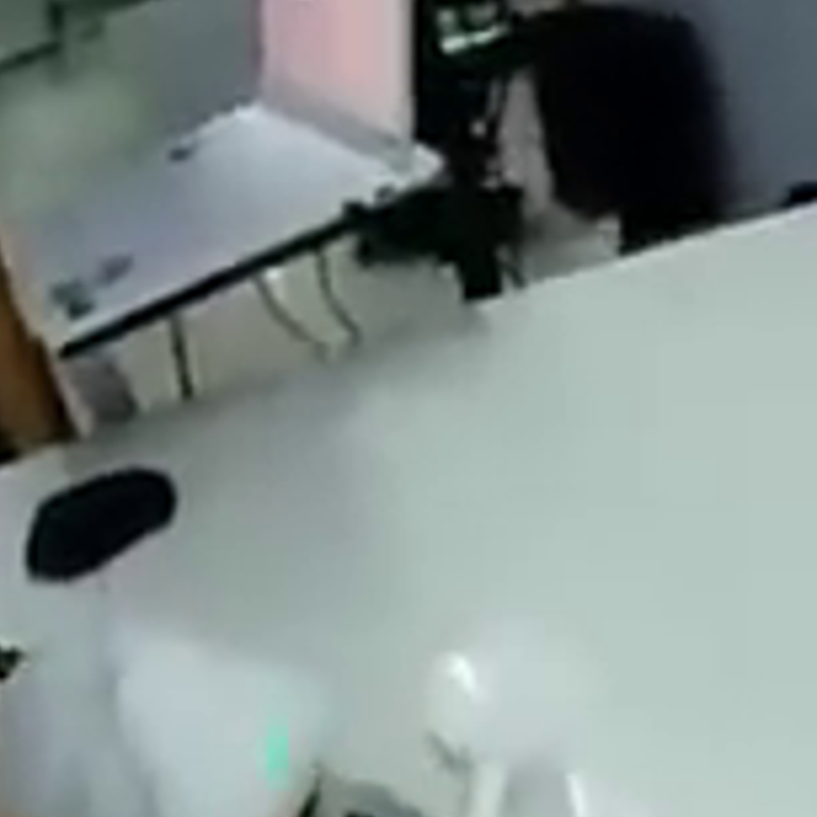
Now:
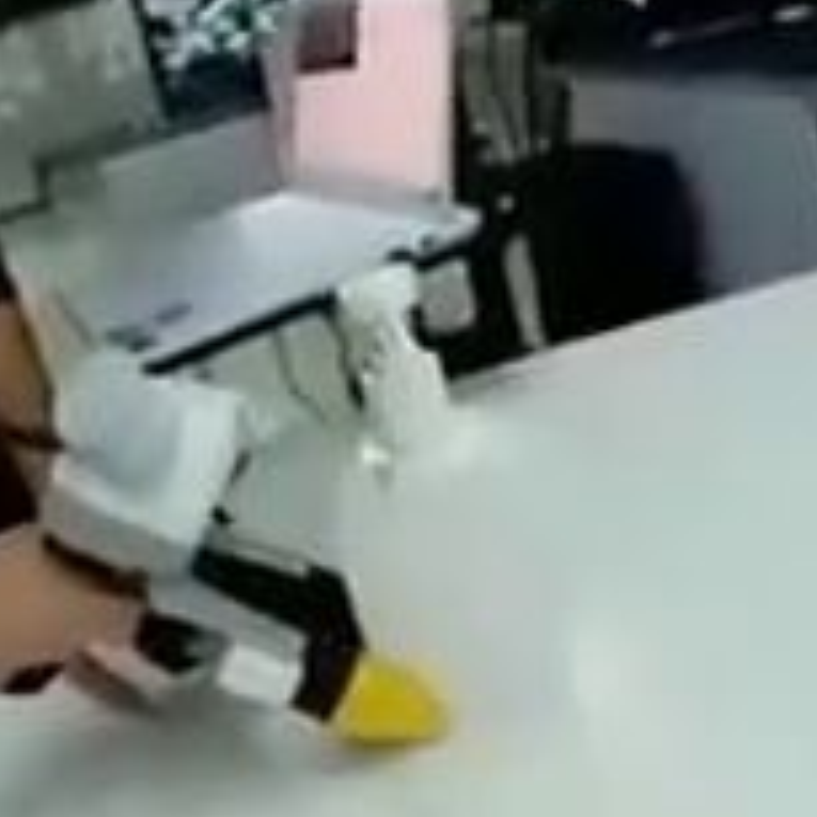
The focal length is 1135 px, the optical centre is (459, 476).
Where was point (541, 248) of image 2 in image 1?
[550, 102]
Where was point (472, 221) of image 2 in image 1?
[432, 164]
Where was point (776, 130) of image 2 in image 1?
[795, 4]
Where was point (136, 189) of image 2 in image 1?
[137, 46]
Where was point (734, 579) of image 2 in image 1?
[675, 607]
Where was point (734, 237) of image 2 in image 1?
[748, 108]
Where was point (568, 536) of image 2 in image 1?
[512, 536]
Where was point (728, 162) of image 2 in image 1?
[745, 33]
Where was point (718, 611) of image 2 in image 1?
[653, 647]
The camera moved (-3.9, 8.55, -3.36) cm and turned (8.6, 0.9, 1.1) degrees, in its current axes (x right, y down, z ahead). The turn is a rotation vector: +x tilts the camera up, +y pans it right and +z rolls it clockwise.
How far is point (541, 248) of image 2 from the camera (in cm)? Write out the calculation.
In image 1: (550, 102)
Lens distortion: too large to triangulate
Depth ≈ 311.4 cm
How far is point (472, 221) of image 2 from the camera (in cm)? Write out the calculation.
In image 1: (432, 164)
Lens distortion: too large to triangulate
Depth ≈ 75.6 cm
